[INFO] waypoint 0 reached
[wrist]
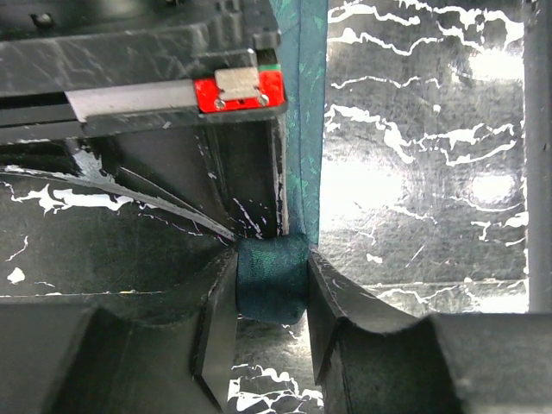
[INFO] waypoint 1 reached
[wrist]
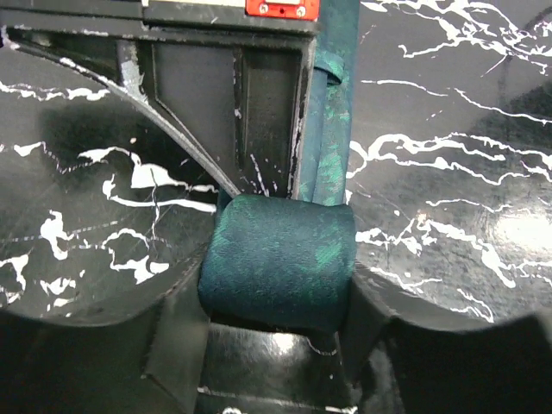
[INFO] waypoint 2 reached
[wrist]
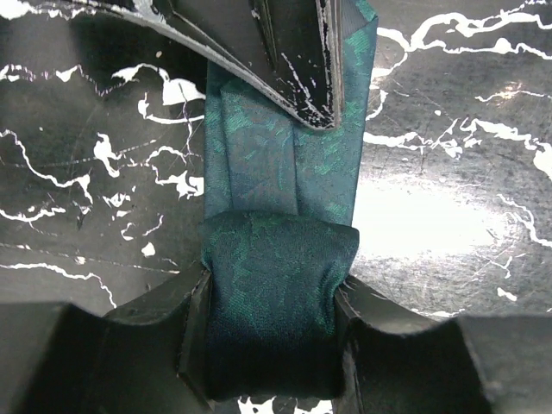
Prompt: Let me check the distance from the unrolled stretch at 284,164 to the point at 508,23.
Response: 124 mm

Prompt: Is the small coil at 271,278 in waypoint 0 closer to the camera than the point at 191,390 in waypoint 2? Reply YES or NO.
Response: NO

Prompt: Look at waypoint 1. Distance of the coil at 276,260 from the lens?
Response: 108 mm

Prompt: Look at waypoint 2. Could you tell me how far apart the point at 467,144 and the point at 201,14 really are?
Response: 126 mm

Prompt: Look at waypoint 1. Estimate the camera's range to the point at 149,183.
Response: 164 mm

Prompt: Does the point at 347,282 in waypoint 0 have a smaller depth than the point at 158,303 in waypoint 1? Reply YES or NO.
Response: NO

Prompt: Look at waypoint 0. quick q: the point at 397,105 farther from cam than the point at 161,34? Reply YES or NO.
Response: YES

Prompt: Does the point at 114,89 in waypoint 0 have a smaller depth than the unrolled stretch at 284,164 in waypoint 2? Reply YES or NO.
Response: YES

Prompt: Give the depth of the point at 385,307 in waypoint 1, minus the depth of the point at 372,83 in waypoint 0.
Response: -94 mm

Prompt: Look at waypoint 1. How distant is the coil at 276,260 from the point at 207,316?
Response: 35 mm

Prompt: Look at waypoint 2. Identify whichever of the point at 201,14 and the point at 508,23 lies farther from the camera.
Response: The point at 508,23

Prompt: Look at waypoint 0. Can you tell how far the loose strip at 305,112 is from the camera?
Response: 161 mm

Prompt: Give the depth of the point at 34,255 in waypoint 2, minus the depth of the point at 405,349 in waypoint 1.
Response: 106 mm

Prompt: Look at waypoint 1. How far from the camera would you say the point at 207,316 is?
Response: 119 mm

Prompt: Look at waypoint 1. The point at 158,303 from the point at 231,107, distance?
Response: 77 mm

